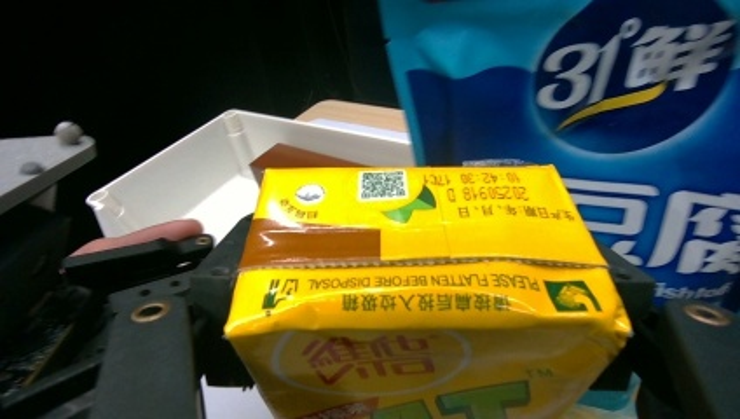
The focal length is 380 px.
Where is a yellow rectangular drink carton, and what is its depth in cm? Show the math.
Location: (411, 262)
Edge pixels: (234, 292), (616, 292)
Size in pixels = 616 - 234 = 382 px
Actual size ≈ 6.8 cm
Depth = focal length · actual size / size in pixels = 380 · 6.8 / 382 = 6.8 cm
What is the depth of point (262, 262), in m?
0.071
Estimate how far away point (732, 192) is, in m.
0.138
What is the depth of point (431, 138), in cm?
16.6
